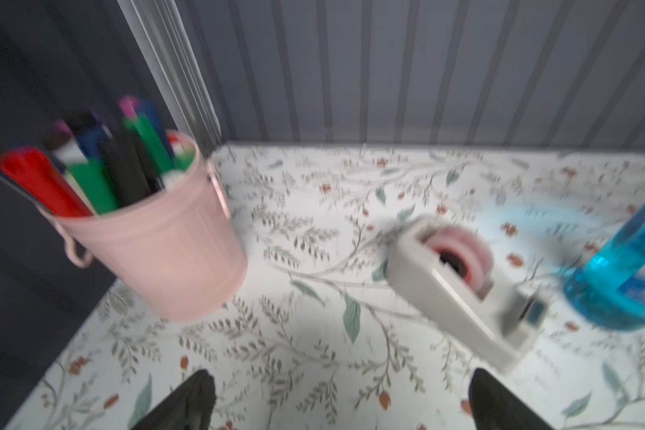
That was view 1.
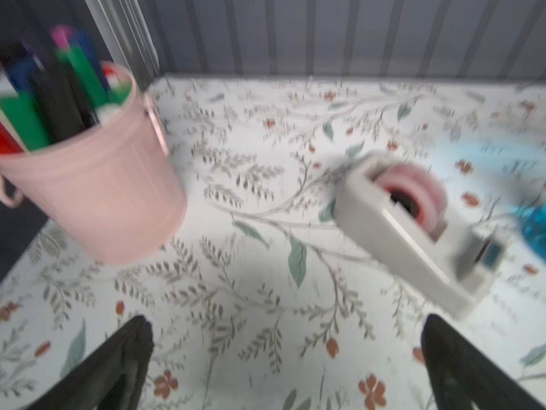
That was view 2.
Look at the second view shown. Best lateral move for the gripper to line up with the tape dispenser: right.
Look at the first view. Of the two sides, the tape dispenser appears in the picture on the right.
